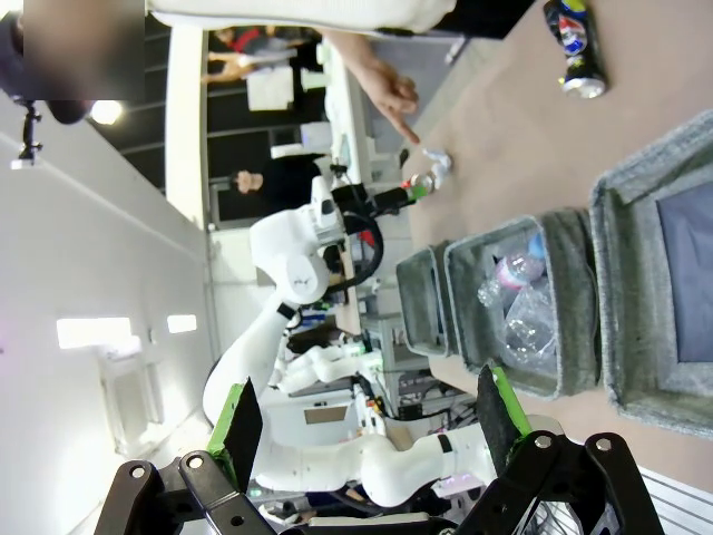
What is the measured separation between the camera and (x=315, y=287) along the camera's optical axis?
777 mm

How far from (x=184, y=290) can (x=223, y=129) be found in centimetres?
258.8

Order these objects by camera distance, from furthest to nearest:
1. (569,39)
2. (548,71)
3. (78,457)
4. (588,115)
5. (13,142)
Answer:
1. (78,457)
2. (13,142)
3. (548,71)
4. (588,115)
5. (569,39)

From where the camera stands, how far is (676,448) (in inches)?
11.75

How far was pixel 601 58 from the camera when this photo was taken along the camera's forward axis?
34.4cm

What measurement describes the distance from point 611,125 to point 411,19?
37.9cm

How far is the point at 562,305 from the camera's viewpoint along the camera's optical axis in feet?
1.341

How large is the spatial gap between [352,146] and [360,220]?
4.108ft

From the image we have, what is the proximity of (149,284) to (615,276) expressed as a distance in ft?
12.746

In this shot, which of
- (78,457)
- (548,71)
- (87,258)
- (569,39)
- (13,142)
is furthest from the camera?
(87,258)

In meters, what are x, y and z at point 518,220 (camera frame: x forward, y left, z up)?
(0.461, -0.196, 0.069)

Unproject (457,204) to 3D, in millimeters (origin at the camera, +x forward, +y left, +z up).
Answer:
(813, -210, 150)

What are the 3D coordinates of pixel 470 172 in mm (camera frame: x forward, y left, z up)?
(731, -218, 199)

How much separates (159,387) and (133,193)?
179.4 cm

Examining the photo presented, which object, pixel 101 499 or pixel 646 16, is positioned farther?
pixel 101 499

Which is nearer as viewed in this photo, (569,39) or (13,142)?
(569,39)

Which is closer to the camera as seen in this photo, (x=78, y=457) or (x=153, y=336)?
(x=78, y=457)

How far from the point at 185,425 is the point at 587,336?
4.226 metres

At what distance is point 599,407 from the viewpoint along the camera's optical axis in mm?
433

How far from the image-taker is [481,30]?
2.027 feet

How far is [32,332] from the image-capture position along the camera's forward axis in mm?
1691

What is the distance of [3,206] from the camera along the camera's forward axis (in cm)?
150.7

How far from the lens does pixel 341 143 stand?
2035mm
